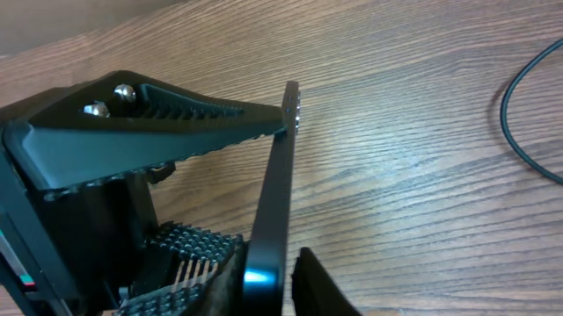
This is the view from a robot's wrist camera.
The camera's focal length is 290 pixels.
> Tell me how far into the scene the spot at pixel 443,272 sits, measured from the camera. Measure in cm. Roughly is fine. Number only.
25
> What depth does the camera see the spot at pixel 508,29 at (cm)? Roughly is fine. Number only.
27
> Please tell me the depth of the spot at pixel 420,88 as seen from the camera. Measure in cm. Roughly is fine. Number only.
28
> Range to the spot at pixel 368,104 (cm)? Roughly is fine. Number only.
29
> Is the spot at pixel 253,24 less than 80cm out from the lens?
yes
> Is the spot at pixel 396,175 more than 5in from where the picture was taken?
yes
